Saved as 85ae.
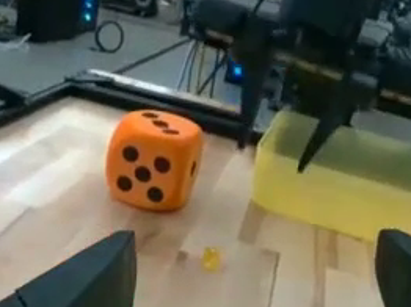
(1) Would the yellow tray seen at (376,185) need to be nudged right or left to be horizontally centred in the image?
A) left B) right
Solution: A) left
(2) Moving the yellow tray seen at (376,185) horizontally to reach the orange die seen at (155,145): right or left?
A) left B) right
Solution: A) left
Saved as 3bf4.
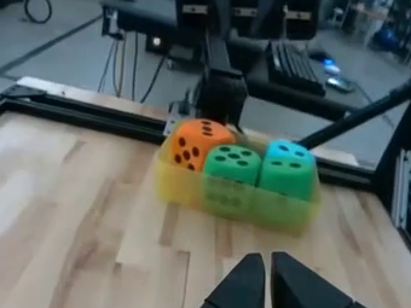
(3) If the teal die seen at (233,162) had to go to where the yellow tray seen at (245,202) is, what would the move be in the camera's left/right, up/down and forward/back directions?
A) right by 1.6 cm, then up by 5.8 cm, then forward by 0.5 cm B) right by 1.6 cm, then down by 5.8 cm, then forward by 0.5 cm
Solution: B) right by 1.6 cm, then down by 5.8 cm, then forward by 0.5 cm
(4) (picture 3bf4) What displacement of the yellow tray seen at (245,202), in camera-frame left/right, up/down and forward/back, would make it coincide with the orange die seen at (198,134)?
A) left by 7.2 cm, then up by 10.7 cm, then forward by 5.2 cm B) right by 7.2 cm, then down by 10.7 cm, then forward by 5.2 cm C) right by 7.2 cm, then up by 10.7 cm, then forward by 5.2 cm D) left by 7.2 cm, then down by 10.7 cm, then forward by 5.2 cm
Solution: A) left by 7.2 cm, then up by 10.7 cm, then forward by 5.2 cm
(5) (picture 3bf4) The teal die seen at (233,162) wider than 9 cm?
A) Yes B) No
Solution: B) No
